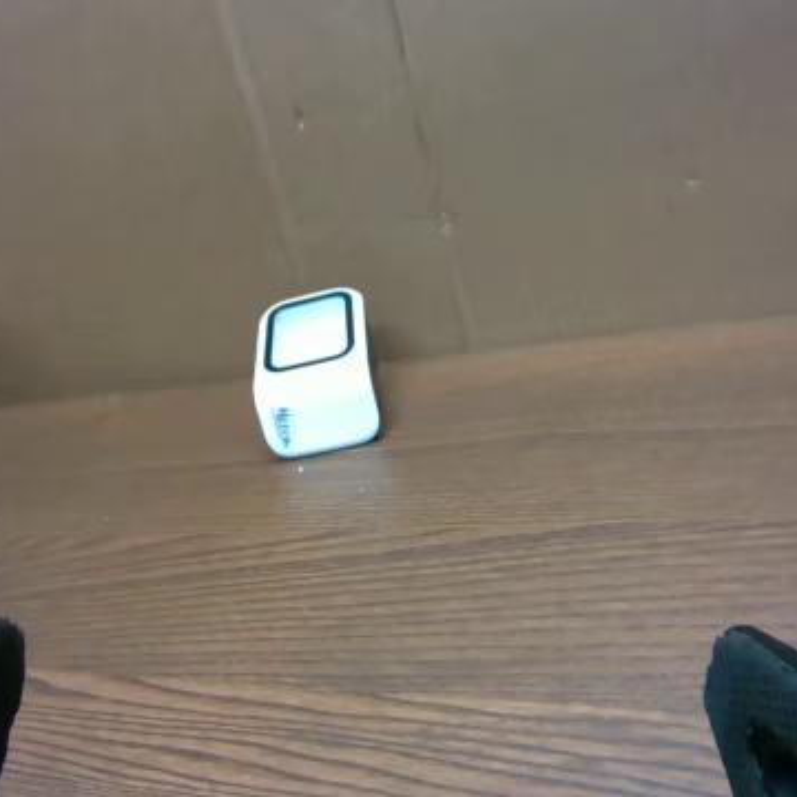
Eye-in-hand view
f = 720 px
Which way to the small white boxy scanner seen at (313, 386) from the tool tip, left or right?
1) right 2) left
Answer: 2
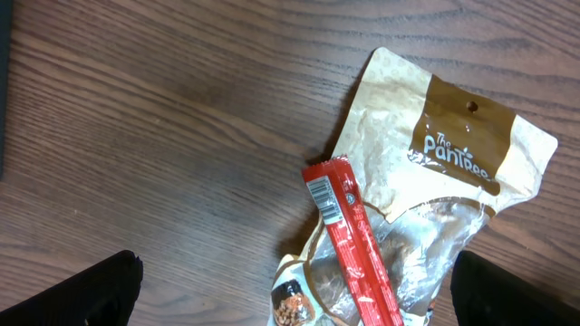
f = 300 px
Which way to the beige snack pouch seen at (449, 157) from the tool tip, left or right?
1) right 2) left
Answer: 1
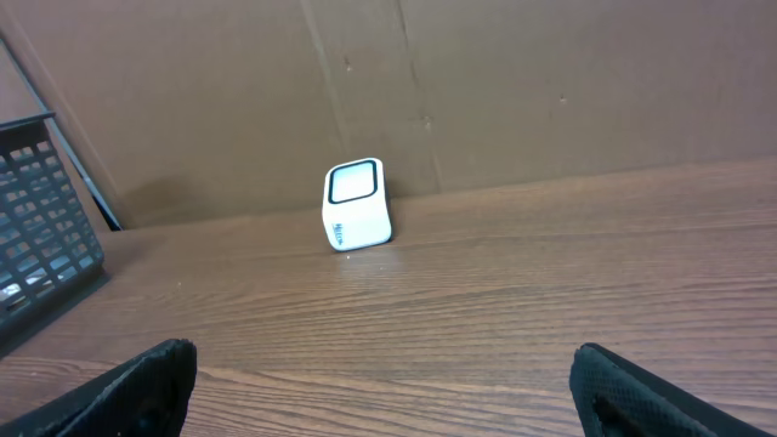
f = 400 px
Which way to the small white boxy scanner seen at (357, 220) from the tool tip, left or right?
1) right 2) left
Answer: 2
